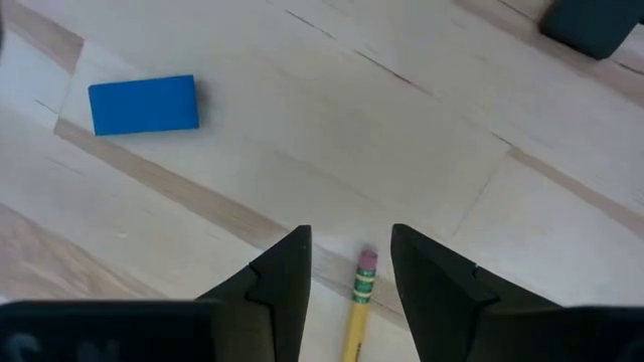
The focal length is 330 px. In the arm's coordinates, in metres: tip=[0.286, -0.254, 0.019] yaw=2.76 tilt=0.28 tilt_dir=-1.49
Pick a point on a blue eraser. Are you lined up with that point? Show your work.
Blue eraser: pixel (143, 106)
Going straight down, the gripper lands at: (357, 222)
Offset right in the image ≈ -0.087 m
Offset up in the image ≈ 0.049 m
Image right, in the arm's axes = (cos(yaw), sin(yaw)) = (cos(2.76), sin(2.76)) = (-0.928, 0.372)
Image up, in the arm's axes = (-sin(yaw), cos(yaw)) = (-0.372, -0.928)
Move = offset right · image right + offset up · image up = -0.087 · (-0.928, 0.372) + 0.049 · (-0.372, -0.928) = (0.063, -0.078) m
Target = tip + move = (0.286, -0.254) + (0.063, -0.078) = (0.349, -0.332) m
Length of the move = √(0.063² + (-0.078)²) = 0.100 m
Lined up (within 0.02 m)? 0.100 ≥ 0.02, so no
